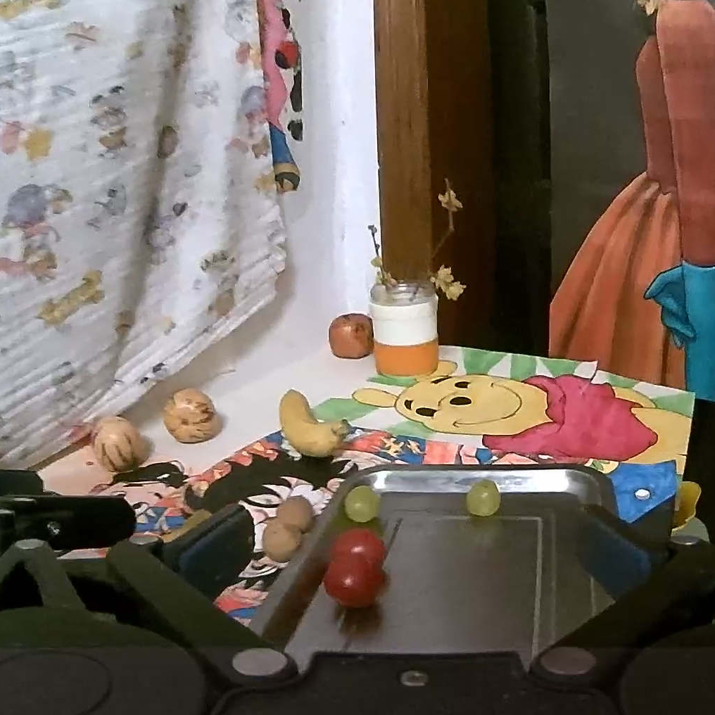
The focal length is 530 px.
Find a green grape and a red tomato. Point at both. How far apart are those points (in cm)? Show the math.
Green grape: at (485, 500), depth: about 35.6 cm
Red tomato: at (352, 580), depth: about 28.4 cm
Gap in the image plane: about 9.0 cm
Depth gap = 35.6 - 28.4 = 7.2 cm
Distance = sqrt(gap in the image plane^2 + depth gap^2) = sqrt(9.0^2 + 7.2^2) = 11.5 cm
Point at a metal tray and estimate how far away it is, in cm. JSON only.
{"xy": [508, 580], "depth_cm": 29.9}
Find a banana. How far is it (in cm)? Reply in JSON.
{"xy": [317, 440], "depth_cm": 43.9}
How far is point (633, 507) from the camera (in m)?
0.348
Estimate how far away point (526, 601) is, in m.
0.279
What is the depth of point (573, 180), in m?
0.754
